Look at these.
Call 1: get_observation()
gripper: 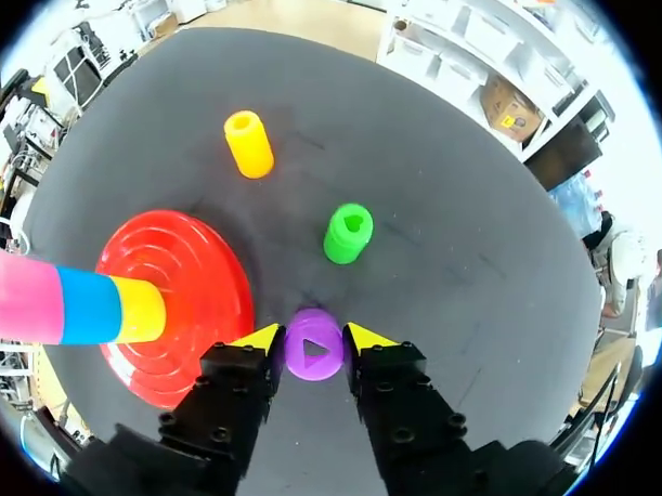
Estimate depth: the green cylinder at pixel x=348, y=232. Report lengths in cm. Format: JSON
{"estimate_cm": 12.5}
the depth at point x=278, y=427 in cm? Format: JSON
{"estimate_cm": 13.7}
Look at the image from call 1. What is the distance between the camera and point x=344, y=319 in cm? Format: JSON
{"estimate_cm": 16.1}
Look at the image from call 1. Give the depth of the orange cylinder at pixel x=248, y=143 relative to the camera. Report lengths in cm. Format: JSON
{"estimate_cm": 14.4}
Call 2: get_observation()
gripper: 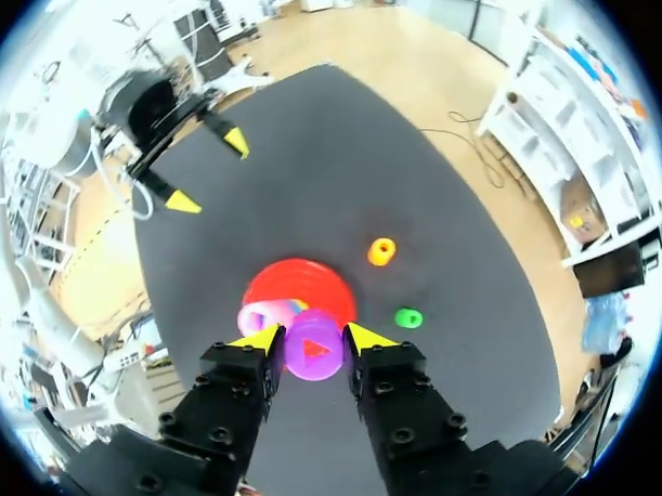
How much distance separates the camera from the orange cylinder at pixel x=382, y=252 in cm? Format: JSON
{"estimate_cm": 30.3}
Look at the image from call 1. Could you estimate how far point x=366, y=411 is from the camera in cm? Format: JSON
{"estimate_cm": 6.5}
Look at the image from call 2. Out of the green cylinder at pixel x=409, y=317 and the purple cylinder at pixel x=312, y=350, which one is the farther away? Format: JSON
{"estimate": "green cylinder"}
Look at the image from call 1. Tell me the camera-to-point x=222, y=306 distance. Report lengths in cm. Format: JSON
{"estimate_cm": 13.7}
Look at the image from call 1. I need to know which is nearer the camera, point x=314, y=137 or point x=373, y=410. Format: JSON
{"estimate": "point x=373, y=410"}
